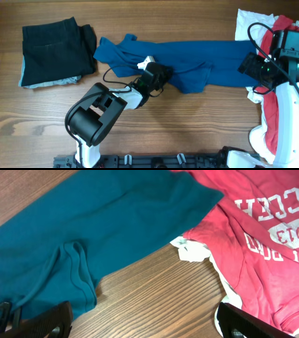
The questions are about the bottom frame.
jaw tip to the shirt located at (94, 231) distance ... 26 cm
